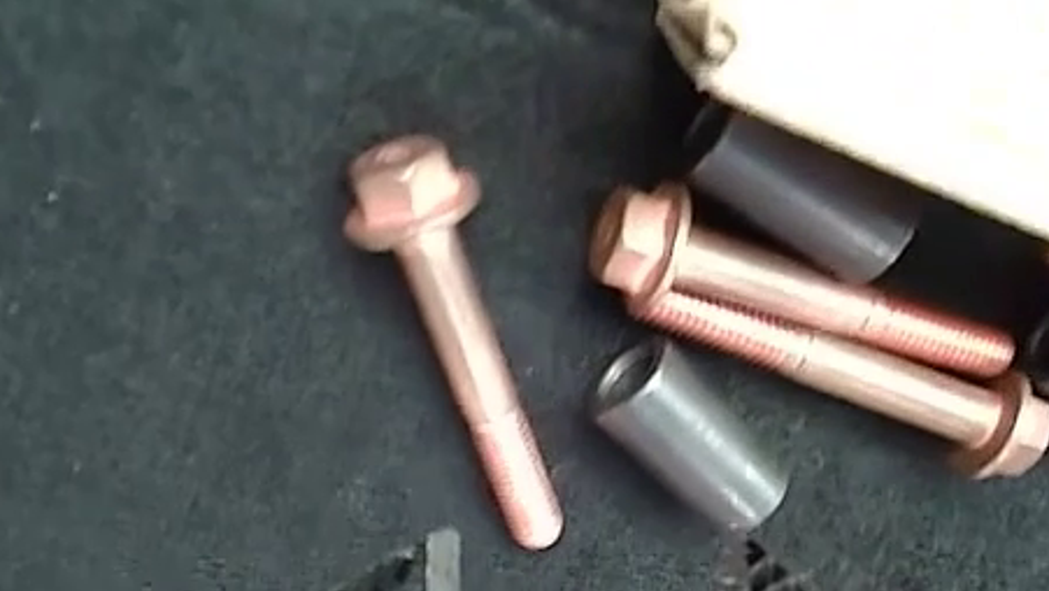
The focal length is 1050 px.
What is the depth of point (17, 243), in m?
0.159
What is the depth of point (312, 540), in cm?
18.6
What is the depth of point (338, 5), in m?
0.144
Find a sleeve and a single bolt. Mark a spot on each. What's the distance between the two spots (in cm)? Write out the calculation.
Sleeve: pixel (691, 431), depth ≈ 16.8 cm
Single bolt: pixel (457, 338), depth ≈ 16.2 cm
Gap in the image plane ≈ 4.0 cm
Depth gap = 16.8 - 16.2 = 0.6 cm
Total distance = sqrt(gap in the image plane^2 + depth gap^2) = sqrt(4.0^2 + 0.6^2) = 4.0 cm
